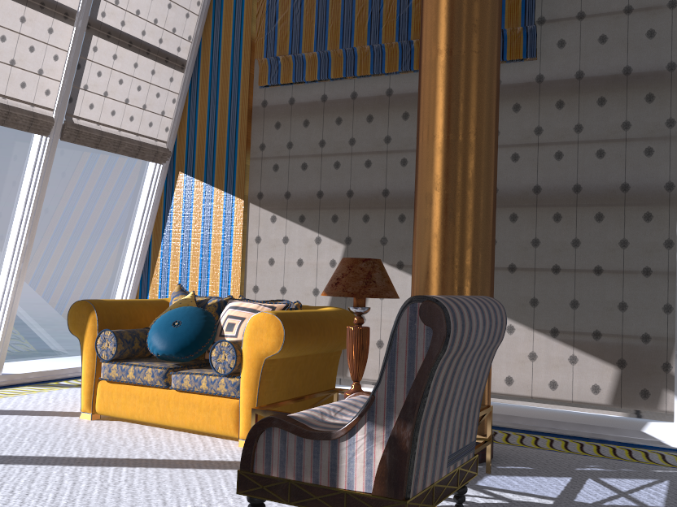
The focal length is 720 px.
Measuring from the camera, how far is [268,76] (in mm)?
6915

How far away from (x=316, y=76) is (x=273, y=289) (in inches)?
80.0

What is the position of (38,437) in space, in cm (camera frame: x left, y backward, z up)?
(181, -439, -111)

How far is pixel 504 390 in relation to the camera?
5.80 meters

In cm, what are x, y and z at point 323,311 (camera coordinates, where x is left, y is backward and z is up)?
(10, -481, -39)

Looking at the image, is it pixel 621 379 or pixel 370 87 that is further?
pixel 370 87

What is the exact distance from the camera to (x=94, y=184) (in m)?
30.6

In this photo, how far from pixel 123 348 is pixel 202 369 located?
1.97 feet

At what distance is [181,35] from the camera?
7.15 metres

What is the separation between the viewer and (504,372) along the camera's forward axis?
19.0 ft

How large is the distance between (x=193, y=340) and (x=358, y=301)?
1287mm

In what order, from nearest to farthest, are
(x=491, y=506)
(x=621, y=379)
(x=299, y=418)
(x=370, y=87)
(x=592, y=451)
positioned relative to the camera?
(x=299, y=418)
(x=491, y=506)
(x=592, y=451)
(x=621, y=379)
(x=370, y=87)

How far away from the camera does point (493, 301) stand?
9.60 feet

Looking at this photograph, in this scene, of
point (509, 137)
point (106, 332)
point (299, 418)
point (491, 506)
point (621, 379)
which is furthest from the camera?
point (509, 137)

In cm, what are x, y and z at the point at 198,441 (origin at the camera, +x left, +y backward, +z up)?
(85, -444, -115)

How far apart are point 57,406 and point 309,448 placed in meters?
3.52

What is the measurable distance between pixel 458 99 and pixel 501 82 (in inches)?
75.2

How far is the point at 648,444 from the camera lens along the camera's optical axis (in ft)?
16.1

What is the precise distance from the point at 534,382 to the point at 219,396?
2584 millimetres

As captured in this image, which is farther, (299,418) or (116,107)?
(116,107)

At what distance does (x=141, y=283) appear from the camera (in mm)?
7551

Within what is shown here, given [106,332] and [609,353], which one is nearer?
[106,332]

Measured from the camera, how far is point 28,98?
5.87 m
